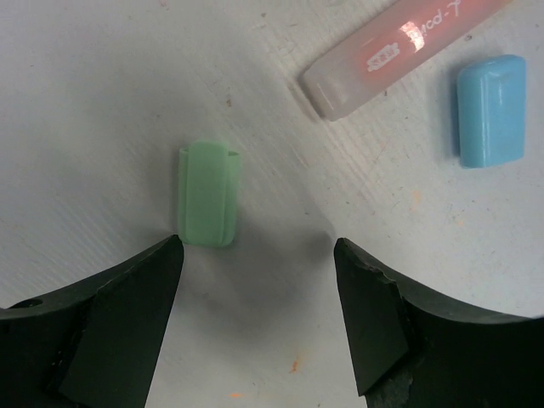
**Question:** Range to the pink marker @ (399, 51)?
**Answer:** 11.9 centimetres.

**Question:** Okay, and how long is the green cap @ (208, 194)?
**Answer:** 4.4 centimetres.

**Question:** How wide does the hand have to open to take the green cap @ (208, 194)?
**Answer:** 2.5 centimetres.

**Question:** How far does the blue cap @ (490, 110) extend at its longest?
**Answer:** 4.1 centimetres.

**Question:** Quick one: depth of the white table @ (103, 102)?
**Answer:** 12.9 centimetres.

